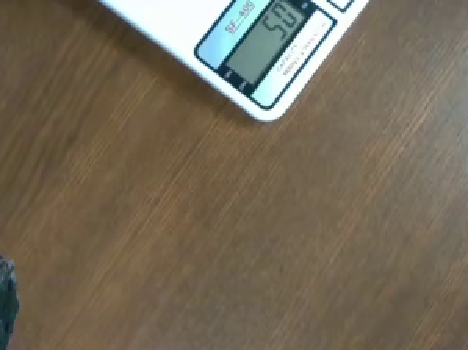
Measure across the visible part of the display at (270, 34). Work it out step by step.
Real size ~ 5.0 cm
Endpoints: (239, 74), (293, 7)
Size in the image = sqrt((293 - 239)**2 + (74 - 7)**2) = 86 px
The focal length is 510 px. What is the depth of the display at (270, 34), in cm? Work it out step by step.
Distance from the camera = focal length * real size / size in the image = 510 * 5.0 / 86 = 29.7 cm
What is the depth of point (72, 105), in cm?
30.5
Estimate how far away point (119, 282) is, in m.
0.294
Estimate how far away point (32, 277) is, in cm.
29.3
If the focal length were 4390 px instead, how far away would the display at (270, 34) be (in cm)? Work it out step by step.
Distance from the camera = focal length * real size / size in the image = 4390 * 5.0 / 86 = 255.2 cm
